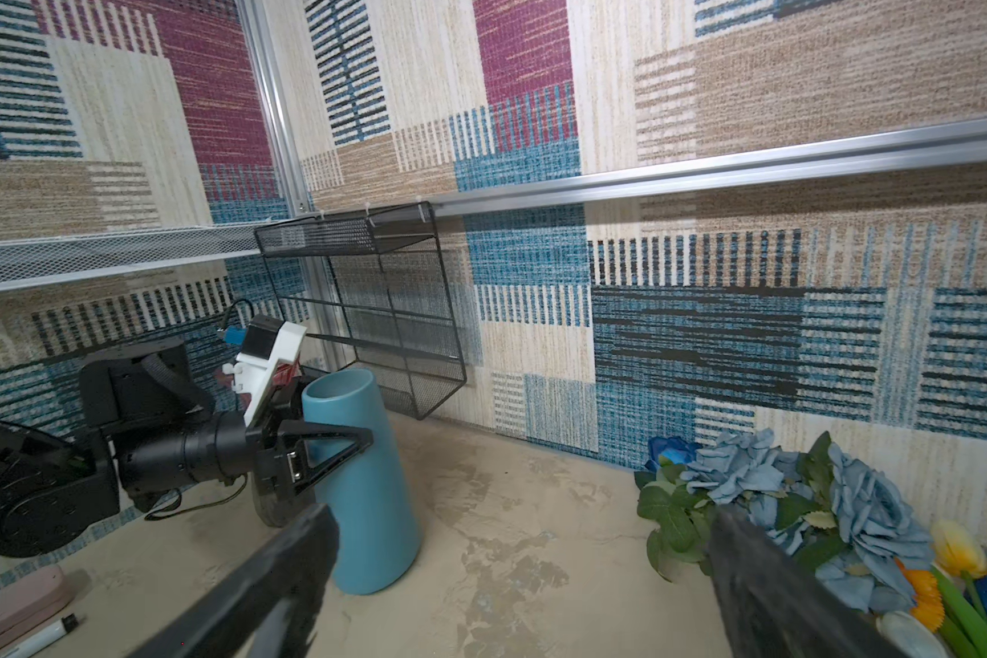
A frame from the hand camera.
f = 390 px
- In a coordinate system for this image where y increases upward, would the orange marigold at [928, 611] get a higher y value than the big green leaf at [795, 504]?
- No
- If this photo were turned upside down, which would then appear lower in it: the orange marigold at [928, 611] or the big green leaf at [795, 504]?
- The big green leaf
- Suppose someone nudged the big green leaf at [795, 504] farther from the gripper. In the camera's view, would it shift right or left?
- Right
